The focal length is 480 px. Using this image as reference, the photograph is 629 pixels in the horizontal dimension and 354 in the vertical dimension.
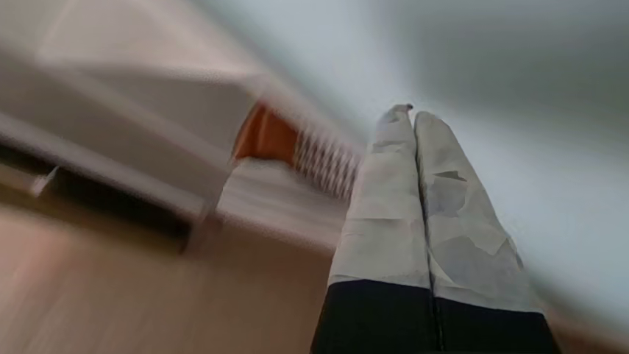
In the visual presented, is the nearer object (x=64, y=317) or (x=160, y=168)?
(x=160, y=168)

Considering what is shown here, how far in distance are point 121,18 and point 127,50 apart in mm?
83

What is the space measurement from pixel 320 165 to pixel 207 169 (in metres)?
0.348

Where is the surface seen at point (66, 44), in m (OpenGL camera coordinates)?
(-0.359, 0.195, -0.716)

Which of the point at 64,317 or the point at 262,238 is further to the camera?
the point at 64,317

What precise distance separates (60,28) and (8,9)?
0.072m

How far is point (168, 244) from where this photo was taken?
3.854ft

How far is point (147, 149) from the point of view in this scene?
97.5 cm

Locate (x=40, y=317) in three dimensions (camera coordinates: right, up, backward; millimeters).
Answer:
(-768, -395, -1440)

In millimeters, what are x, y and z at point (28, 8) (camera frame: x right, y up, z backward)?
(-440, 262, -761)

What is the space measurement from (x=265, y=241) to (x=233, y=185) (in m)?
0.149

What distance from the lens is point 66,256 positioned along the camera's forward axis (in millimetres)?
1488

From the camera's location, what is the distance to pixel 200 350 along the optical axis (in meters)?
1.077

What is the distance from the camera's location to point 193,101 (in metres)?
0.997

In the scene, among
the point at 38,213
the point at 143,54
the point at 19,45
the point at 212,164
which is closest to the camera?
the point at 143,54

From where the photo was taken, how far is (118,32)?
627 mm

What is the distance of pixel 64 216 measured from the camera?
0.987m

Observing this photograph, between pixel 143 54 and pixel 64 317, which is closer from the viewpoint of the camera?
pixel 143 54

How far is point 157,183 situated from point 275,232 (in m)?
0.273

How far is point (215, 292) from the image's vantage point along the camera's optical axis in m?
1.118

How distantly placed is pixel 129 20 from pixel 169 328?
2.523 ft

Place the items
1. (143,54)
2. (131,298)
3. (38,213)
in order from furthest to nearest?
(131,298), (38,213), (143,54)

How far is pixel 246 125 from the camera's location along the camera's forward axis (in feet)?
3.176
